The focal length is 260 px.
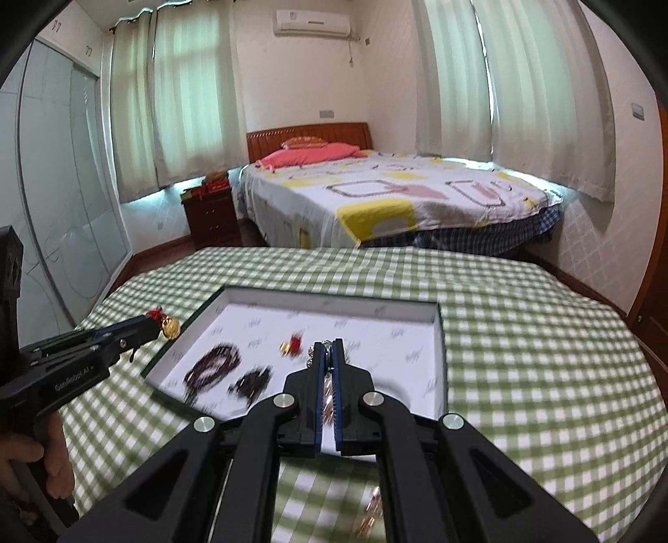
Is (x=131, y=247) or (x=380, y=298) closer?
(x=380, y=298)

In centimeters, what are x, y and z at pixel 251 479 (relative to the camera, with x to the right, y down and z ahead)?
(-1.6, 4.2, 4.3)

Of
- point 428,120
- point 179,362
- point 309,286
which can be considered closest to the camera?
point 179,362

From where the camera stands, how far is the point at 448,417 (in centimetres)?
6.1

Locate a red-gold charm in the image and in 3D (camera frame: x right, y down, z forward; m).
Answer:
[292, 344], at (-0.042, 0.070, 0.308)

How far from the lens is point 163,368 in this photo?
27.5 cm

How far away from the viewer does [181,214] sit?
86.68 inches

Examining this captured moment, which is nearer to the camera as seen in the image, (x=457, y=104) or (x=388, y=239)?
(x=388, y=239)

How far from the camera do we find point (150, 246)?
7.182 ft

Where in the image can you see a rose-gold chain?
(371,513)

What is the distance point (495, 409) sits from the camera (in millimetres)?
199

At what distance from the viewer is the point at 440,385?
221 mm

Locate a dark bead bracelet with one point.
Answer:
(213, 363)

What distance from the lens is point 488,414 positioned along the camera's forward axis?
0.197 m

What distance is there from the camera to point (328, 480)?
0.563 feet

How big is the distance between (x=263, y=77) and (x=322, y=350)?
2.867 metres

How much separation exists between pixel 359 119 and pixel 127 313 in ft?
9.777

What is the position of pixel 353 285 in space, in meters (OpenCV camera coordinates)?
(0.044, -0.002, 0.414)

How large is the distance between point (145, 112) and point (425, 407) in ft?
8.965

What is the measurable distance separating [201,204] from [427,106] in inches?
81.95
